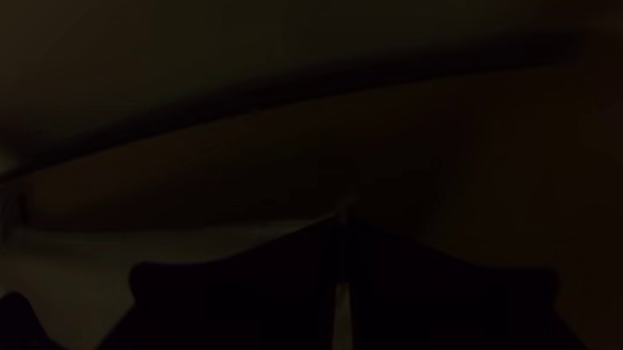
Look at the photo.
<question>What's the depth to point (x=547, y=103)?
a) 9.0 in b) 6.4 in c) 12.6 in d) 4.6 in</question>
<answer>b</answer>
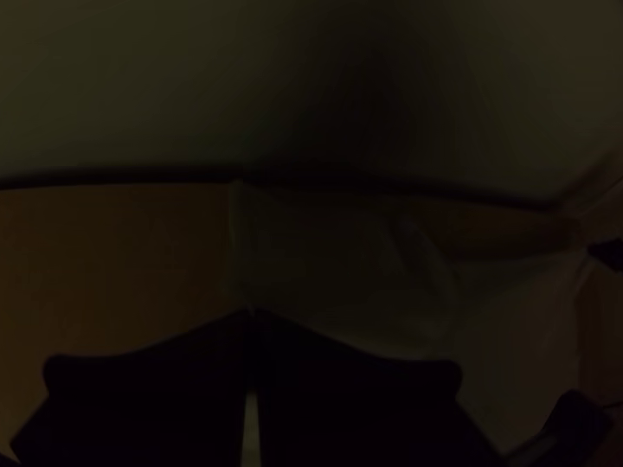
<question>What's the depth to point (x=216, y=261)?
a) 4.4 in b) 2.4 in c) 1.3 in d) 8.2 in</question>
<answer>d</answer>
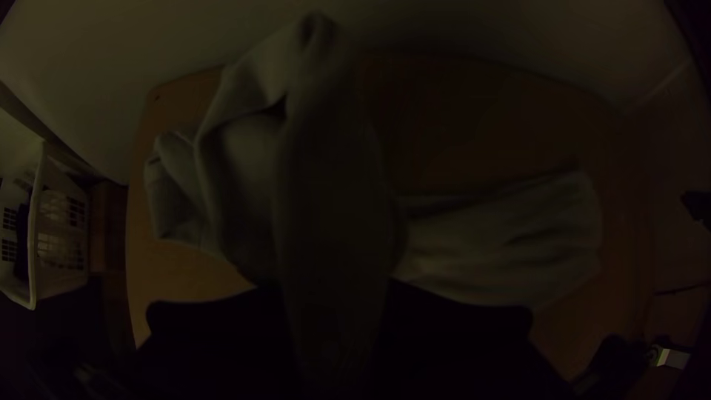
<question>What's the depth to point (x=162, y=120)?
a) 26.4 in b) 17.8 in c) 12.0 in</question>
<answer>c</answer>
